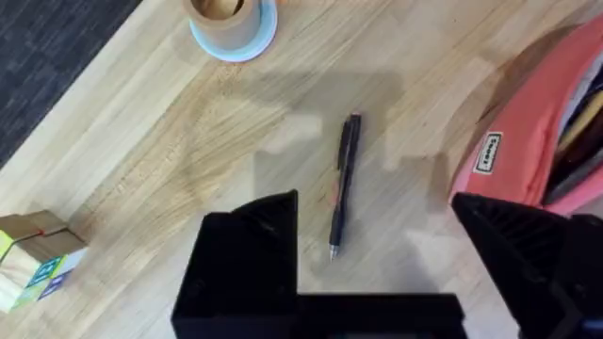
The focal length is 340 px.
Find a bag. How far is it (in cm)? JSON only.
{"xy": [528, 152], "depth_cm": 25.7}
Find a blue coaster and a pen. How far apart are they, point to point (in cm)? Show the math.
Blue coaster: pixel (247, 51), depth ≈ 31.8 cm
Pen: pixel (344, 186), depth ≈ 33.0 cm
Difference in the image plane ≈ 15.6 cm
Depth difference = 33.0 - 31.8 = 1.2 cm
Straight-line distance = √(difference in the image plane² + depth difference²) = √(15.6² + 1.2²) = 15.6 cm
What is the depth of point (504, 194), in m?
0.27
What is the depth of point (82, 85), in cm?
34.3
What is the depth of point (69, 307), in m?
0.36
